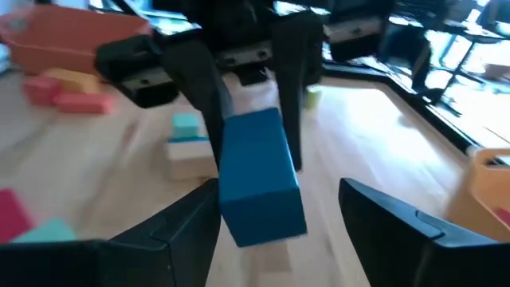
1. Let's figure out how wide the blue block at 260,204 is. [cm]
2.8 centimetres
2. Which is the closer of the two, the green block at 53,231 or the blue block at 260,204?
the blue block
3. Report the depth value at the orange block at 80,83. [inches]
14.3 inches
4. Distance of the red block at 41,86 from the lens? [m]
0.339 metres
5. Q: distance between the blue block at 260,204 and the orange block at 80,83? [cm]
38.6 centimetres
